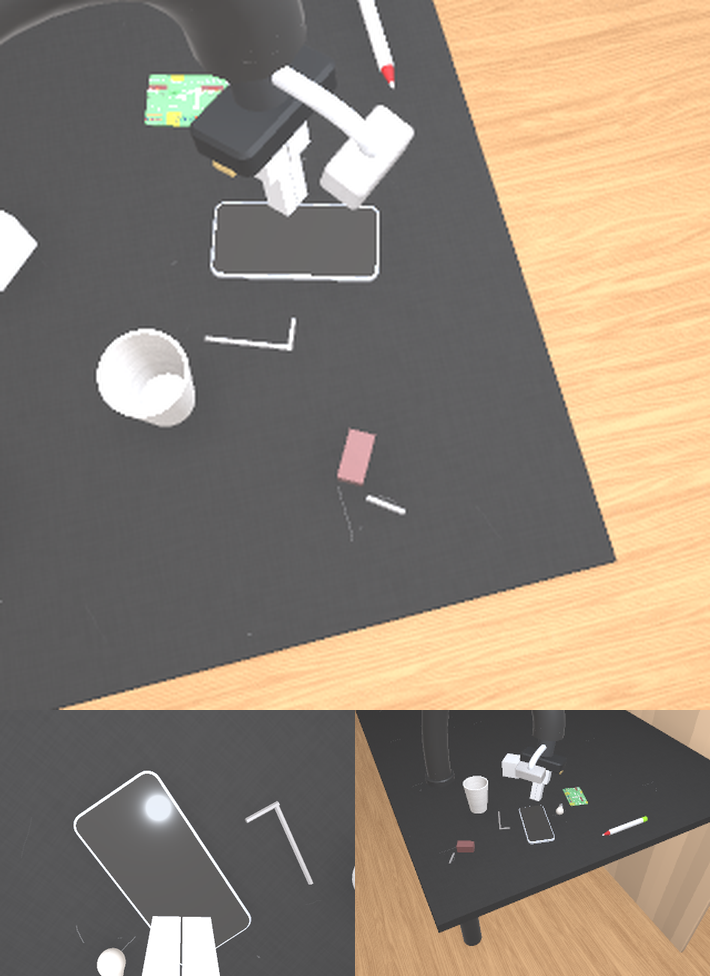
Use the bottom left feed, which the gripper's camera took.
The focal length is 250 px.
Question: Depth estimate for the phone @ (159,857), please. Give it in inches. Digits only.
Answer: 7.4

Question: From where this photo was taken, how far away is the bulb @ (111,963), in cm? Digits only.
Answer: 18.8

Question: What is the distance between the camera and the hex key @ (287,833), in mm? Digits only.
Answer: 197

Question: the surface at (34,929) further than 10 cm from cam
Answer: yep

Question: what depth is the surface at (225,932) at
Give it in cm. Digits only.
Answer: 20.4

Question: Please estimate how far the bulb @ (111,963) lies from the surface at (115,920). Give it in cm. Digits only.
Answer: 3.1

